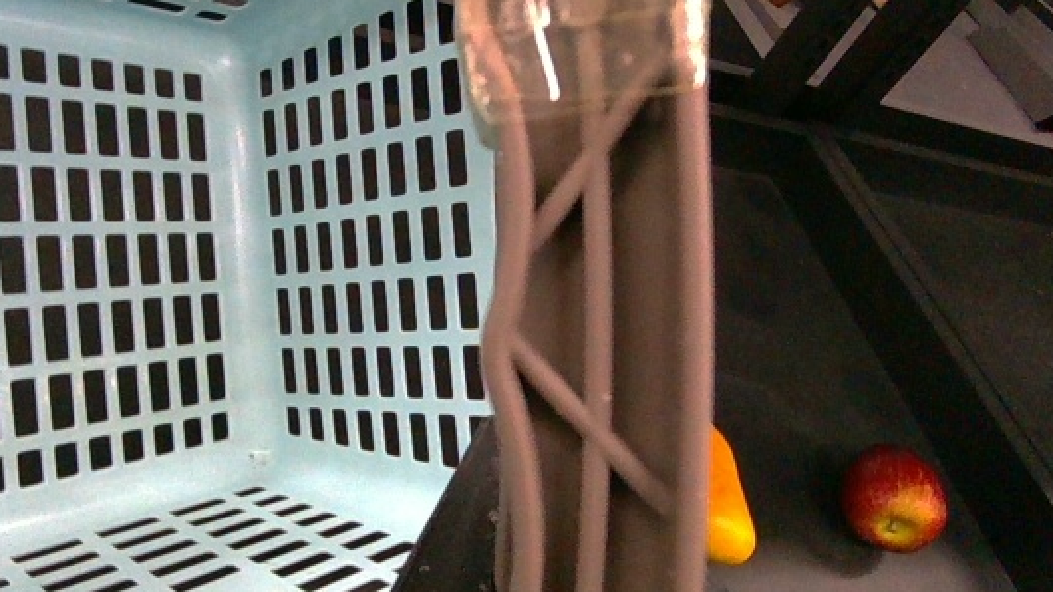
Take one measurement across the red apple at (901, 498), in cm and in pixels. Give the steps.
Real size ≈ 8.1 cm
Edge pixels: (843, 498), (944, 498)
Apparent size = 944 − 843 = 101 px
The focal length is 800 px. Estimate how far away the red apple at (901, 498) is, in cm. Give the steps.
Distance = focal length × real size ÷ apparent size = 800 × 8.1 ÷ 101 = 64.2 cm
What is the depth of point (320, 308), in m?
0.335
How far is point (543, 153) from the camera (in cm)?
7.0
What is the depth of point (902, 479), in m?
0.659
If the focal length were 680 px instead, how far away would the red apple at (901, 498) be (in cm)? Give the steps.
Distance = focal length × real size ÷ apparent size = 680 × 8.1 ÷ 101 = 54.5 cm
